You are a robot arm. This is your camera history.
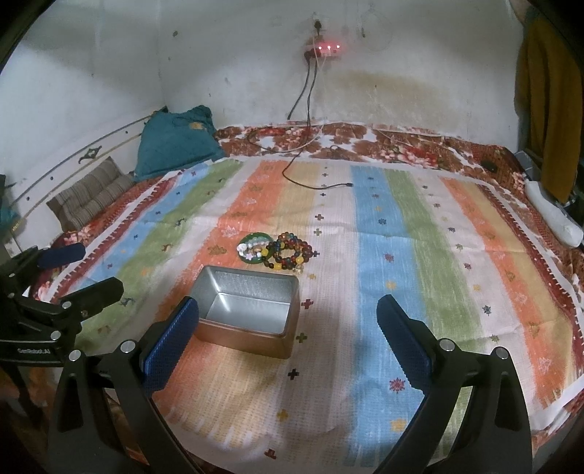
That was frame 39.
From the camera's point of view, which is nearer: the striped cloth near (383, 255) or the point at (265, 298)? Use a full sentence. In the depth comparison of the striped cloth near (383, 255) and the point at (265, 298), the closer one is the point at (265, 298).
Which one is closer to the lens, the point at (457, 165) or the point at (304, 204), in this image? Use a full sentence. Of the point at (457, 165) and the point at (304, 204), nearest the camera position is the point at (304, 204).
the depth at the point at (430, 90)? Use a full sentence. In this image, the depth of the point at (430, 90) is roughly 733 mm.
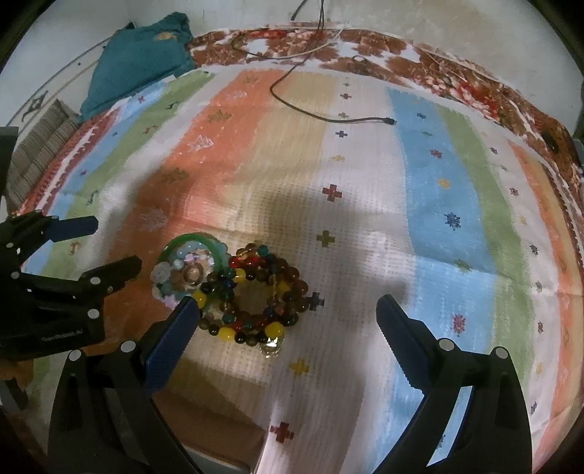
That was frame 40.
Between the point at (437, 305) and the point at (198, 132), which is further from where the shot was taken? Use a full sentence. Looking at the point at (198, 132) and the point at (437, 305), the one further back is the point at (198, 132).
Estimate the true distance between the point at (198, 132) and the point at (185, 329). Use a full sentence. The segment joining the point at (198, 132) and the point at (185, 329) has a length of 294 mm.
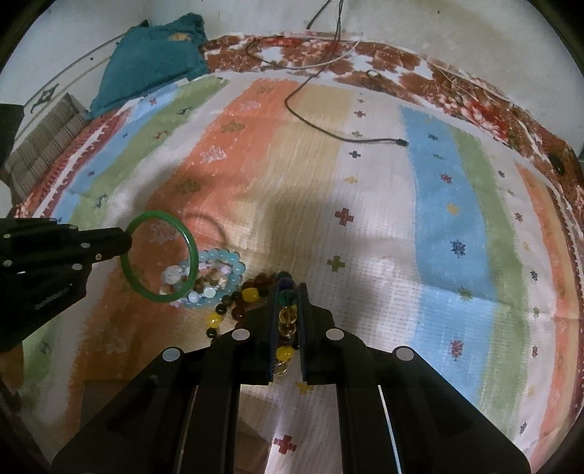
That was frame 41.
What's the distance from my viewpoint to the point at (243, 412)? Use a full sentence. The point at (243, 412) has a depth from the camera of 141 mm.
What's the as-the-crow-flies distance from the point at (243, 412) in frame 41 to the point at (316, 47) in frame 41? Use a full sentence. The vector from the point at (243, 412) in frame 41 to the point at (316, 47) in frame 41 has a length of 829 mm.
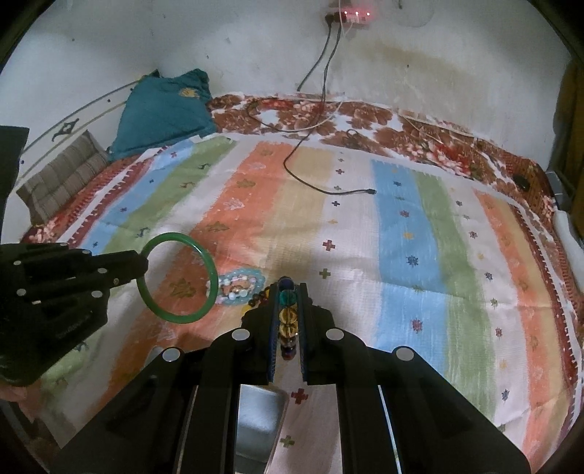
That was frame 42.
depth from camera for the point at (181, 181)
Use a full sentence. The camera's distance to the point at (181, 181) comes out to 474 mm.
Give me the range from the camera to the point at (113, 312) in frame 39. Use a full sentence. In camera coordinates, the point at (113, 312) in frame 39 has a depth of 297 mm.
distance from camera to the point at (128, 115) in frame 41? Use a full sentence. The point at (128, 115) in frame 41 appears at a camera distance of 373 mm.
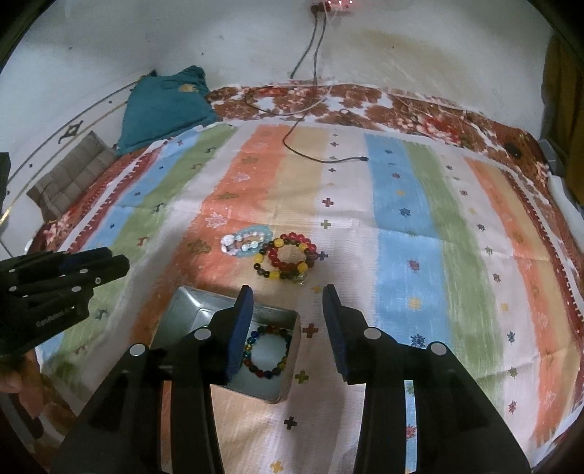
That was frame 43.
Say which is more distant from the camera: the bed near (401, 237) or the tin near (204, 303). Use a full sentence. As for the bed near (401, 237) and the tin near (204, 303), the farther away is the bed.
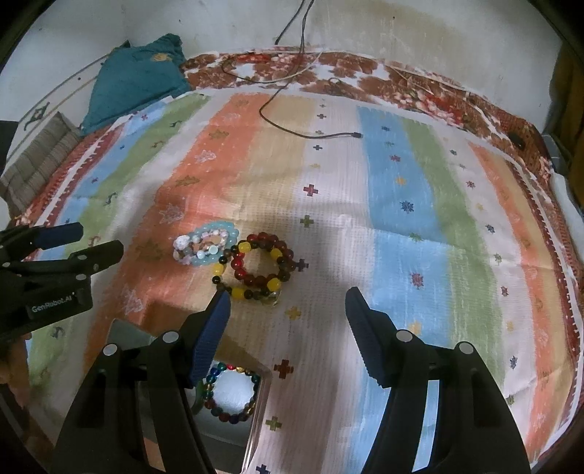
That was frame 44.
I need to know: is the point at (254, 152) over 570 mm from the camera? no
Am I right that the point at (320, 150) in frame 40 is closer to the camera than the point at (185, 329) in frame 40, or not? no
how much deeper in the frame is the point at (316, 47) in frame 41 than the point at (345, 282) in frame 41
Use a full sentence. The depth of the point at (316, 47) in frame 41 exceeds that of the point at (345, 282) in frame 41 by 309 mm.
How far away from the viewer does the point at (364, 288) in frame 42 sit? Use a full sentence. Relative to the camera, the point at (364, 288) in frame 42 sits at a depth of 290 mm.
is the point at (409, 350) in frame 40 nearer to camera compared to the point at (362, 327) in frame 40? yes
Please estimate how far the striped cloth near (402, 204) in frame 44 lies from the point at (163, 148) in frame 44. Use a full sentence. Measured in 3D, the distance from the striped cloth near (402, 204) in frame 44 to the point at (163, 148) in frame 44 is 439 mm.
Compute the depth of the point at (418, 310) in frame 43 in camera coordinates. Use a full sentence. The distance from the camera to the point at (418, 310) in frame 43 is 252 mm.
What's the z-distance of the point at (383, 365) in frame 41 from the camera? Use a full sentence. The photo places the point at (383, 365) in frame 41 at a depth of 65 mm.
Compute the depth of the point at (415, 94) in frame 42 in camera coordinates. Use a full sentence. Looking through the camera, the point at (415, 94) in frame 42 is about 647 mm away.
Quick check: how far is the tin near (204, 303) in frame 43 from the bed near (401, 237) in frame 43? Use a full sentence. distance from the tin near (204, 303) in frame 43 to the bed near (401, 237) in frame 43 is roughly 296 mm
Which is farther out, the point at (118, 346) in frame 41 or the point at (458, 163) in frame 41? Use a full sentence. Between the point at (118, 346) in frame 41 and the point at (458, 163) in frame 41, the one lying at greater depth is the point at (458, 163) in frame 41.
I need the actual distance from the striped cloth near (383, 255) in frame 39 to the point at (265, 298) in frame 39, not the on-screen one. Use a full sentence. The real-world distance between the striped cloth near (383, 255) in frame 39 and the point at (265, 298) in frame 39 is approximately 226 mm.
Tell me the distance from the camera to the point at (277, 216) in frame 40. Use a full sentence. The point at (277, 216) in frame 40 appears at a camera distance of 212 mm.
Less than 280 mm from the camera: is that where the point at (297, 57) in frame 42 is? no
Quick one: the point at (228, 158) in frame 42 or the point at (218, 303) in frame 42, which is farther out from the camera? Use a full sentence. Of the two, the point at (218, 303) in frame 42 and the point at (228, 158) in frame 42, the farther is the point at (228, 158) in frame 42.
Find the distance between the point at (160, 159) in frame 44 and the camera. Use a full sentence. The point at (160, 159) in frame 44 is at a depth of 347 mm.
